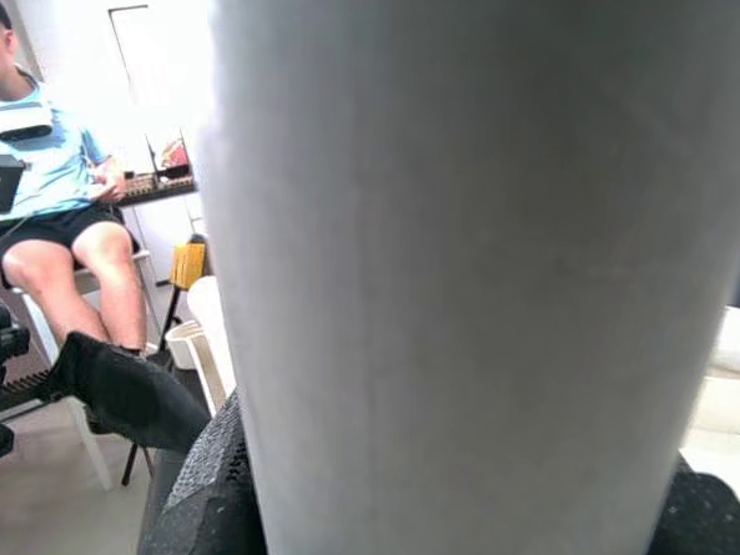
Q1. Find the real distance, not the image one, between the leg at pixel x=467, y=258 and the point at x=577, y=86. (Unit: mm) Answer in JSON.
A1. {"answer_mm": 16}

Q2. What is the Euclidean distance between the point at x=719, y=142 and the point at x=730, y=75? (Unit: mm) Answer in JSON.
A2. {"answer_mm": 5}

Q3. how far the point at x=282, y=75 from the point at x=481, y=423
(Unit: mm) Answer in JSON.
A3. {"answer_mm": 38}

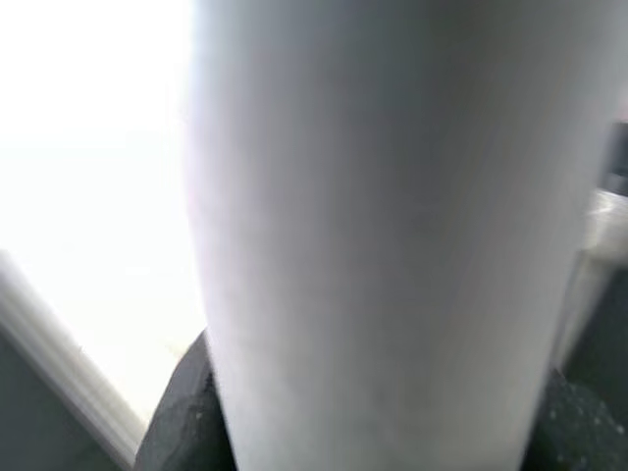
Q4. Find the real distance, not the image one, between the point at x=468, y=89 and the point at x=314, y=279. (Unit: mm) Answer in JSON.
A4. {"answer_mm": 24}

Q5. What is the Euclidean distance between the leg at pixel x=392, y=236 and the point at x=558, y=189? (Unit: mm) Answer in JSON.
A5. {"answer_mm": 19}

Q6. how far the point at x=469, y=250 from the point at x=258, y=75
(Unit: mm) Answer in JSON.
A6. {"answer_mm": 28}

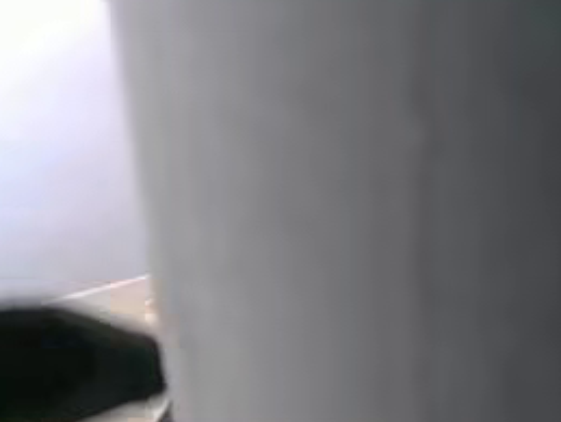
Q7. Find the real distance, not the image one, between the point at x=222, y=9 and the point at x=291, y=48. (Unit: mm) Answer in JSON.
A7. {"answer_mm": 5}

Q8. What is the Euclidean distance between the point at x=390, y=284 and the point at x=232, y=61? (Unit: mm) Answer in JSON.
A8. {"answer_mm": 16}

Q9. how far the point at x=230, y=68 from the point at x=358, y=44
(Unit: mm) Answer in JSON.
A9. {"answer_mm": 8}

